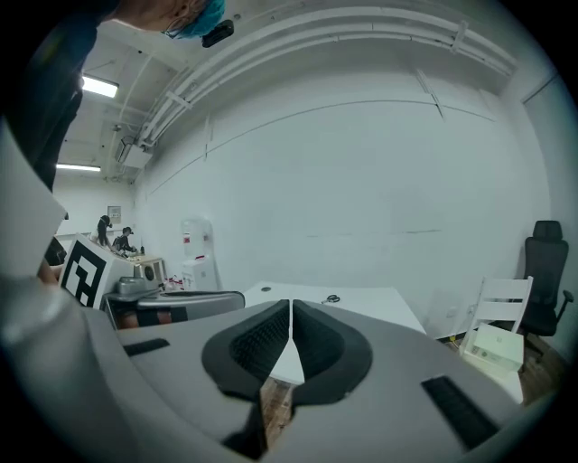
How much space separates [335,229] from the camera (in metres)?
0.972

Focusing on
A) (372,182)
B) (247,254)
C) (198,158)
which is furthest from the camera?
(198,158)

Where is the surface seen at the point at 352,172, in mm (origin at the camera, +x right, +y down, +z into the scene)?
(450, -434, 893)

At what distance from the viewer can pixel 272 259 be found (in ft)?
3.847

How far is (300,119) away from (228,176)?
0.894m

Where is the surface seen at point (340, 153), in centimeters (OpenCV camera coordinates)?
(37.2, -59.3, 91.0)

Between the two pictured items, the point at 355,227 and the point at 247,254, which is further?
the point at 247,254

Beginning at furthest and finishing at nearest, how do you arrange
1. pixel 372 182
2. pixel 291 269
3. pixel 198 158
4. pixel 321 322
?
pixel 198 158, pixel 291 269, pixel 372 182, pixel 321 322

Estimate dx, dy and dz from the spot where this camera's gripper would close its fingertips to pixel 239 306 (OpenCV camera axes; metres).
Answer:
(-0.045, 0.023, 0.020)

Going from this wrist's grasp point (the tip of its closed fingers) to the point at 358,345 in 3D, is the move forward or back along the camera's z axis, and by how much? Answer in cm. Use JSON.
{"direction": "back", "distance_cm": 6.4}

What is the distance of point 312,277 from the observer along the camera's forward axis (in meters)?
1.051

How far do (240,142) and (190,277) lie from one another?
1501 mm

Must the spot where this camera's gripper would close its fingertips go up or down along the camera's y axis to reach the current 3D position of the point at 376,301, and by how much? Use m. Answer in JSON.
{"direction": "down", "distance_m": 0.296}

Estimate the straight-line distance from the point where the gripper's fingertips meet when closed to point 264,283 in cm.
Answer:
90.7

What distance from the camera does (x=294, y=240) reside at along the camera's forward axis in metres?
1.090

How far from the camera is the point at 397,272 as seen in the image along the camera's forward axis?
32.24 inches

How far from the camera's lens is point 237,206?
127.9 cm

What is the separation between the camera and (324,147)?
0.946m

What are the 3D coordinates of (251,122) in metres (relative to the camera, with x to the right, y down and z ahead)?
(-0.402, -1.132, 1.158)

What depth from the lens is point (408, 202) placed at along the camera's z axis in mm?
768

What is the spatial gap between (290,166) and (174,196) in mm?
1941

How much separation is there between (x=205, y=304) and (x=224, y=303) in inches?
0.71

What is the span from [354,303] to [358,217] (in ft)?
1.891

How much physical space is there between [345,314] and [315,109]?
55.48 inches

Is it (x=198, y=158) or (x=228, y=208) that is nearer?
(x=228, y=208)

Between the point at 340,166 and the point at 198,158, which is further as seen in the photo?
the point at 198,158

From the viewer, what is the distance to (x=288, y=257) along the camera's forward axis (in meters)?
1.118
